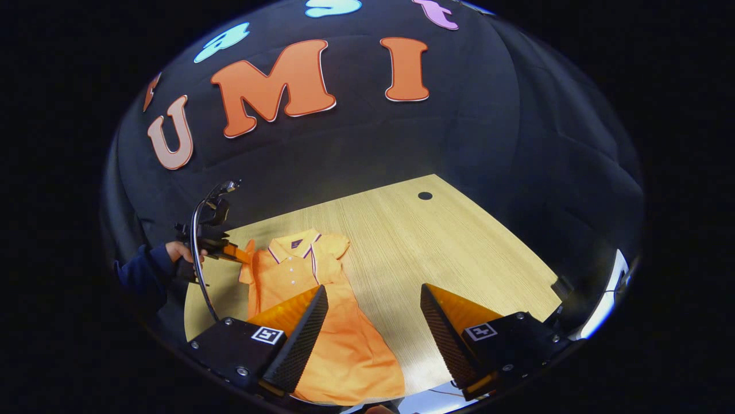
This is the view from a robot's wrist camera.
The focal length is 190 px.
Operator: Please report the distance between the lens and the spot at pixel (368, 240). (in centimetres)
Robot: 49.2 cm or so.
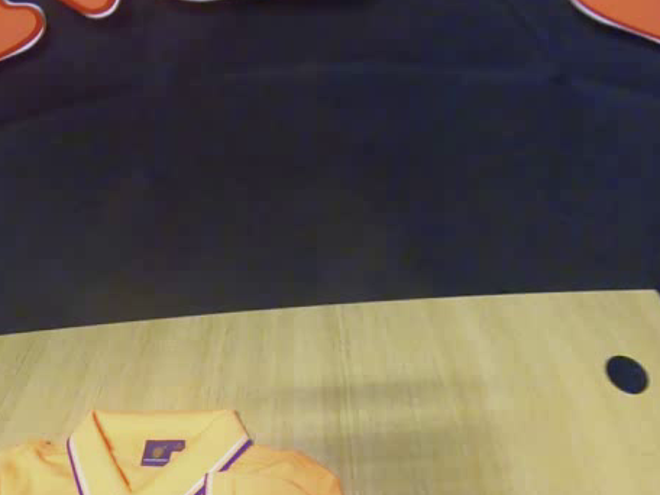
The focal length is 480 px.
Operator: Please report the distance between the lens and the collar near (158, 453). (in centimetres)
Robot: 33.5 cm or so.
